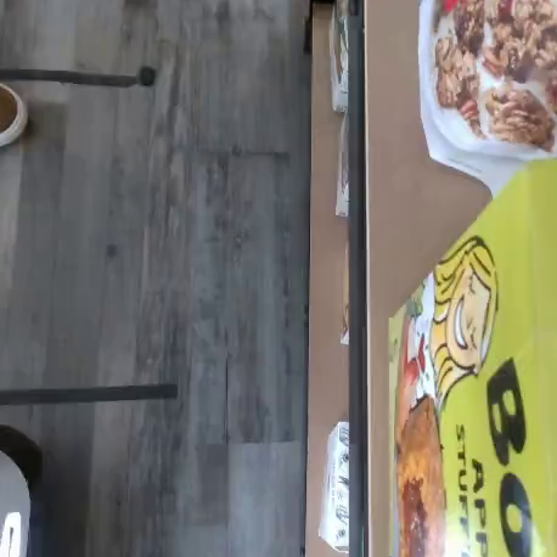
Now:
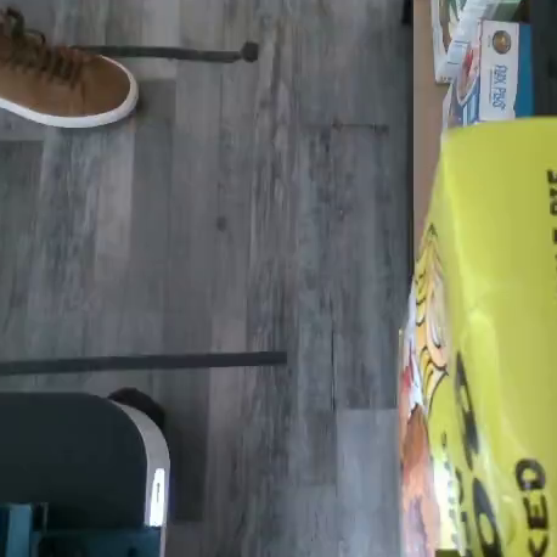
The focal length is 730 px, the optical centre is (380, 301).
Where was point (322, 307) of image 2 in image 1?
[217, 337]
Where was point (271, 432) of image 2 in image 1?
[159, 468]
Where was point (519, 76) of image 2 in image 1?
hidden
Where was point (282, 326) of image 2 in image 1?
[174, 357]
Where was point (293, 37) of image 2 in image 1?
[192, 63]
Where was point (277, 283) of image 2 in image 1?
[170, 313]
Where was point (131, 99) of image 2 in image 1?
[18, 123]
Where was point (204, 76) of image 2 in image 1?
[98, 100]
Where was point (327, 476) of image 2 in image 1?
[218, 513]
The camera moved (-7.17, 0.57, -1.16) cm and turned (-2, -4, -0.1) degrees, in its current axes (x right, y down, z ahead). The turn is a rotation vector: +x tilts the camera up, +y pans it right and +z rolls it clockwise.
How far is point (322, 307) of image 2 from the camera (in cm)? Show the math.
In image 1: (217, 337)
Lens distortion: small
Corrected for the turn = (217, 337) rotated by (2, 4, 0.1) degrees = (270, 311)
Parallax in x = 270 - 322 = -52 px
Pixels from centre = 270 - 380 = -110 px
Depth = (focal length * move right - pixels from centre * move ahead) / parallax = (730 * (-7.17) - (-110) * (-1.16)) / (-52) = (-5234.1 - 127.6) / (-52) = -5361.7 / (-52) = 103.1 cm
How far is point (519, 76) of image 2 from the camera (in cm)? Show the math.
In image 1: hidden, so can't triangulate
Depth by eye ≈ 82.9 cm
